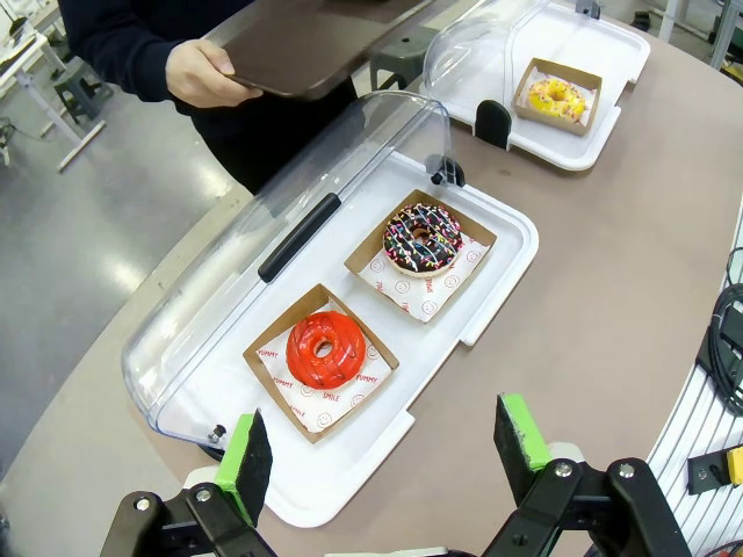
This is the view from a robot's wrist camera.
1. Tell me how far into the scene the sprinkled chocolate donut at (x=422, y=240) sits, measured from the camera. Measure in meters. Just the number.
0.50
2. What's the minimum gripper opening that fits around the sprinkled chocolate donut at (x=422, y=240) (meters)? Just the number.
0.09
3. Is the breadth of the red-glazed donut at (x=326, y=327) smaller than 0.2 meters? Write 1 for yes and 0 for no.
1
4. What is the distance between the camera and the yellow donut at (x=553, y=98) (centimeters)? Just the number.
58
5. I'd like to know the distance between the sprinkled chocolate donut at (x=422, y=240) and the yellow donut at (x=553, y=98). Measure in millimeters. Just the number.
341
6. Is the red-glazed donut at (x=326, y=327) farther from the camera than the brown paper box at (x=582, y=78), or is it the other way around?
brown paper box
